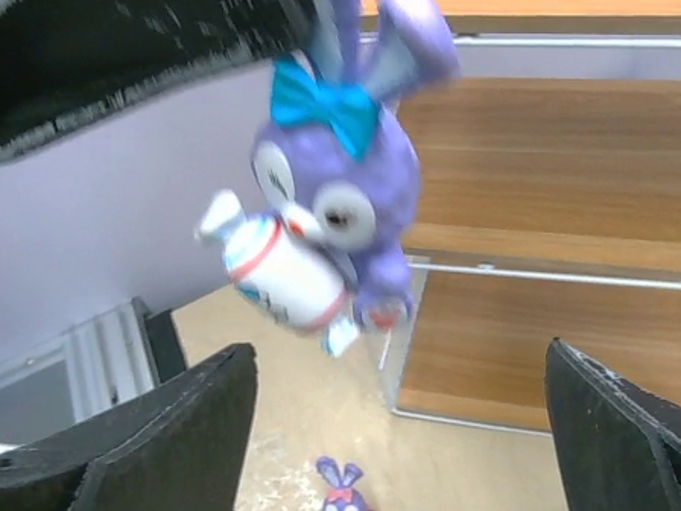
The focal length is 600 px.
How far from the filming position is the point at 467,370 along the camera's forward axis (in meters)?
0.587

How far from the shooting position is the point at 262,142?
0.393 ft

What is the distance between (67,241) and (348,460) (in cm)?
37.9

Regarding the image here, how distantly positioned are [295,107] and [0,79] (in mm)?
58

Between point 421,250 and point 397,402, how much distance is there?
243mm

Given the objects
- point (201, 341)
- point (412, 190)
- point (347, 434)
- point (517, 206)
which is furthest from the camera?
point (201, 341)

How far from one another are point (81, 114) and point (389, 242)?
64 millimetres

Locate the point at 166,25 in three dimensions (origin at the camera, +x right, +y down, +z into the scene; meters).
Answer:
(-0.030, -0.039, 0.107)

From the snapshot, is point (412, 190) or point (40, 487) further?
point (412, 190)

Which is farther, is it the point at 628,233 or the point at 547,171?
the point at 547,171

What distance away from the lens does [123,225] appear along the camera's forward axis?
2.252 feet

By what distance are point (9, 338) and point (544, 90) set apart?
644 mm

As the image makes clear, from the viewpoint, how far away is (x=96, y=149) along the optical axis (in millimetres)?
613

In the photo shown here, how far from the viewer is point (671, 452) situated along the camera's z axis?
0.075m

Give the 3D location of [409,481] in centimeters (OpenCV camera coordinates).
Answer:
(6.4, 21.0, 54.4)

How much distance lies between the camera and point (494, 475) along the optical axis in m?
0.529

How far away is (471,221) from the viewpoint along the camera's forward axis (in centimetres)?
39.8

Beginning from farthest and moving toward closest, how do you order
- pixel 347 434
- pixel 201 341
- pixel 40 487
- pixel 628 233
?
pixel 201 341
pixel 347 434
pixel 628 233
pixel 40 487

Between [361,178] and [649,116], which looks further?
[649,116]

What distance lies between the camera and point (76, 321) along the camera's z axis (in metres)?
0.753

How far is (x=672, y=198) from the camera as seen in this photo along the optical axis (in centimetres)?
36.9

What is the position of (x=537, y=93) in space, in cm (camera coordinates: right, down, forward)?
(15.7, -12.9, 46.9)

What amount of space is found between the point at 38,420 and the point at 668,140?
679 millimetres
